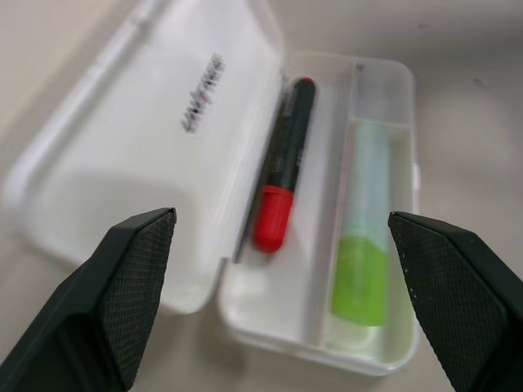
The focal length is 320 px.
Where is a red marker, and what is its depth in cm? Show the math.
Pixel: (271, 224)
Edges: (271, 161), (299, 167)
Size in the image = sqrt((299 - 271)^2 + (167 - 161)^2) = 29 px
True size: about 1.7 cm
Depth = focal length * true size / size in the image = 320 * 1.7 / 29 = 18.8 cm
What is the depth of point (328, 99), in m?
0.220
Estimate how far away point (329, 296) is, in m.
0.158
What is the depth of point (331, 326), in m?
0.151
